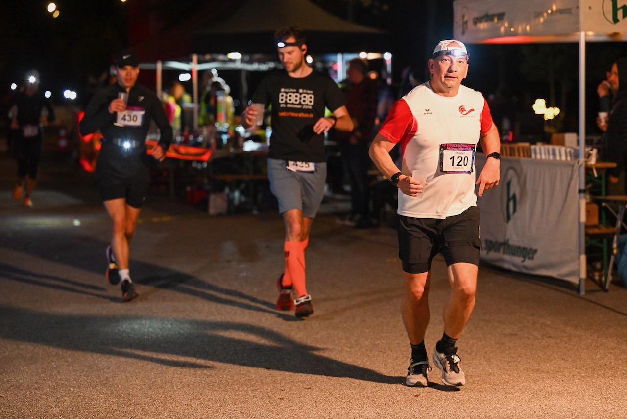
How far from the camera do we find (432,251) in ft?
34.7

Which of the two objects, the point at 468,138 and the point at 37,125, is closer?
the point at 468,138

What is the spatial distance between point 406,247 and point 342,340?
8.64ft

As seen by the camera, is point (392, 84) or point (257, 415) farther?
point (392, 84)

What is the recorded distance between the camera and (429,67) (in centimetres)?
1033

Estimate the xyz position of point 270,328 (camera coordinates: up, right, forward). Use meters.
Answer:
(-0.93, -0.34, 13.69)

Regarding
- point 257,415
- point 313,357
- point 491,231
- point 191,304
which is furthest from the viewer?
point 491,231

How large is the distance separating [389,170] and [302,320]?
429cm

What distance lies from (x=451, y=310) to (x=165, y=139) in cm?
642

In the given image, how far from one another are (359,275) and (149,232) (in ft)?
21.0

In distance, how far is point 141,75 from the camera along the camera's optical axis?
6088cm

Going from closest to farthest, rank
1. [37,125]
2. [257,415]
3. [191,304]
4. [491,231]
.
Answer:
[257,415], [191,304], [491,231], [37,125]

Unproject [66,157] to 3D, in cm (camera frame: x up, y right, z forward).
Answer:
(155, -735, 5208)

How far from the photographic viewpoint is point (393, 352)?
39.9ft

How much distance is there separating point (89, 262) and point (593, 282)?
5949 mm

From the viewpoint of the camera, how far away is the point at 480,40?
58.4ft

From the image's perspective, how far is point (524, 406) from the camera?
9.68 m

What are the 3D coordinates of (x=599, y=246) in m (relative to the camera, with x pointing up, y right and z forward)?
(-0.36, 2.78, 17.02)

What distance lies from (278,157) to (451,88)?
4.45 meters

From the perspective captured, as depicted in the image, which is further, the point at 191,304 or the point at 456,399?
the point at 191,304

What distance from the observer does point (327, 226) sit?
2488 cm

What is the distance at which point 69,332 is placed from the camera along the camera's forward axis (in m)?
13.6

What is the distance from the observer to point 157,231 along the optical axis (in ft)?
79.0
